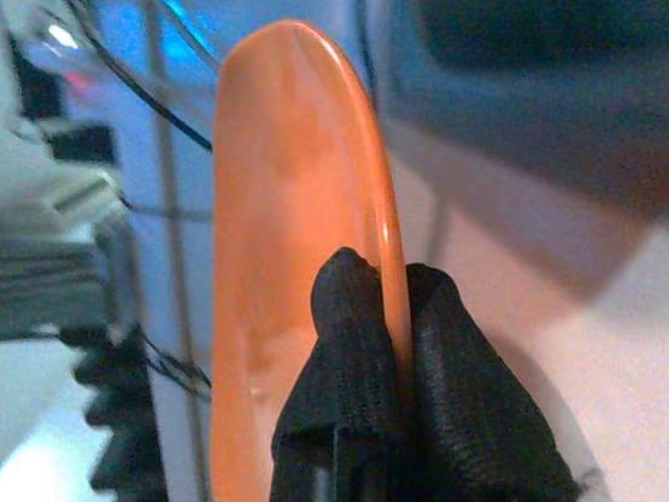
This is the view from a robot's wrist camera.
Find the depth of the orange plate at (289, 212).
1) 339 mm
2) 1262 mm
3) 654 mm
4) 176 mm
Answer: 4)
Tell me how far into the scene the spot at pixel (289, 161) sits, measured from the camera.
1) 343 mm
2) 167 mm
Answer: 2)
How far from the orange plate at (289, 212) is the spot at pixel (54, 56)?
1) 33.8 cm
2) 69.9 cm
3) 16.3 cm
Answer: 1)
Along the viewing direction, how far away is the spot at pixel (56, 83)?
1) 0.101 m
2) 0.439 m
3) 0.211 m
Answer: 2)
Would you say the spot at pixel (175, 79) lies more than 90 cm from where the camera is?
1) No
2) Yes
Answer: 1)
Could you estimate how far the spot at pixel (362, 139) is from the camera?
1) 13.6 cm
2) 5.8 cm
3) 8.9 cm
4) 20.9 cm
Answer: 3)
